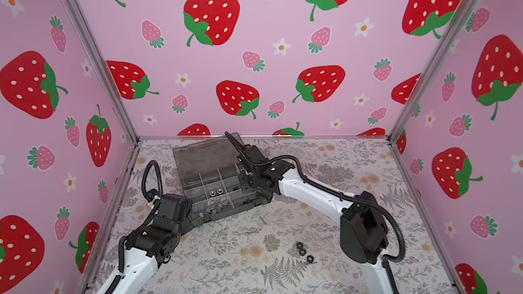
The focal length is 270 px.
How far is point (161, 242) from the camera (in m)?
0.549
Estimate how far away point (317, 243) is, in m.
0.919
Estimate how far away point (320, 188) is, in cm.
59.7
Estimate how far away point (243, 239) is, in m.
0.933
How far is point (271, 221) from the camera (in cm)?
97.2
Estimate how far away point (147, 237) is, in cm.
55.4
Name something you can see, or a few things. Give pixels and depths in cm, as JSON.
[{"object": "silver wing nut", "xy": [211, 211], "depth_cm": 98.2}]
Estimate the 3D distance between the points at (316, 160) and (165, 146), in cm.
66.3
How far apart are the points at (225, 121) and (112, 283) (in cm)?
83.4
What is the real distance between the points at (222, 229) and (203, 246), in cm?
9.0
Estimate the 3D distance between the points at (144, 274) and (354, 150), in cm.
99.1
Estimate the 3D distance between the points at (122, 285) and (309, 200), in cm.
40.8
